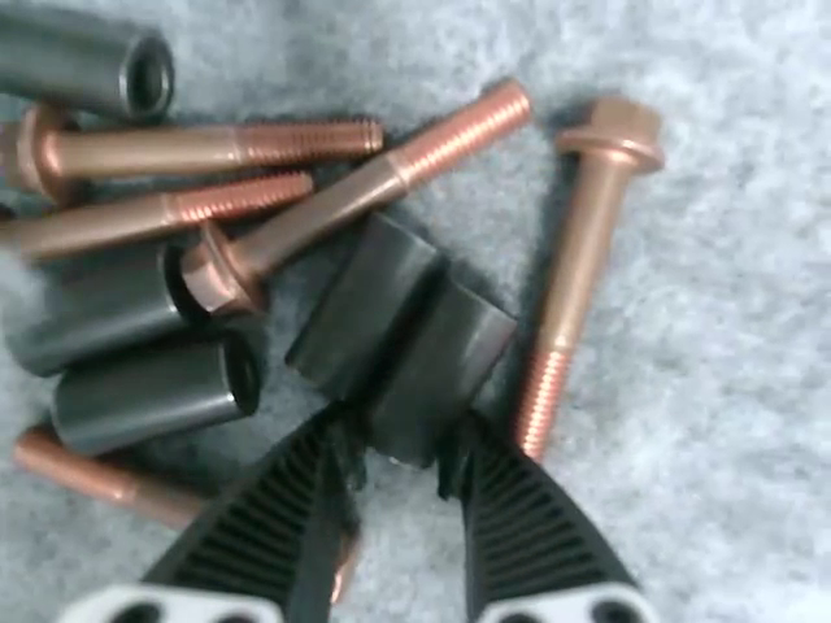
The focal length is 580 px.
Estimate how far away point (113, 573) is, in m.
0.128
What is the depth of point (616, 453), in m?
0.131
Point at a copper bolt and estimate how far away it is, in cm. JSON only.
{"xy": [583, 260], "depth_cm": 11.8}
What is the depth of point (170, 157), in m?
0.120
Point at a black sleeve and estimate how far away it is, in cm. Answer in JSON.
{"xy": [448, 357], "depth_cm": 11.6}
